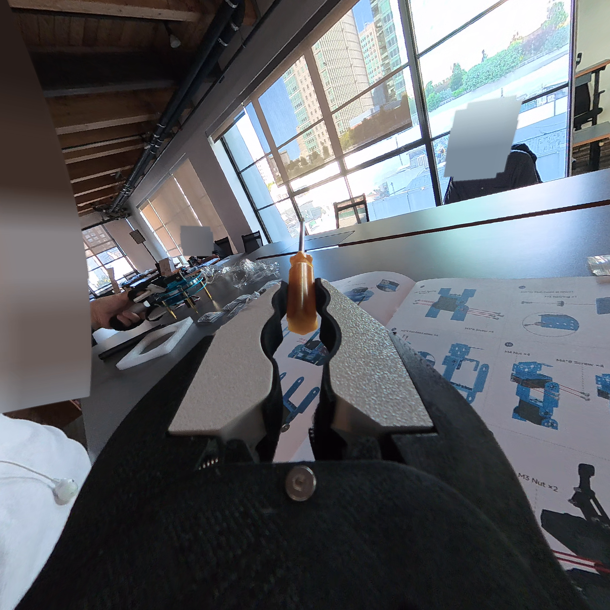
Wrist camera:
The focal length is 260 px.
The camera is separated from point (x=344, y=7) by two hundred seventy-one centimetres.
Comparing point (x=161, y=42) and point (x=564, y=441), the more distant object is point (x=161, y=42).
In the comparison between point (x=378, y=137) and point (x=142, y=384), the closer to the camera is point (x=142, y=384).
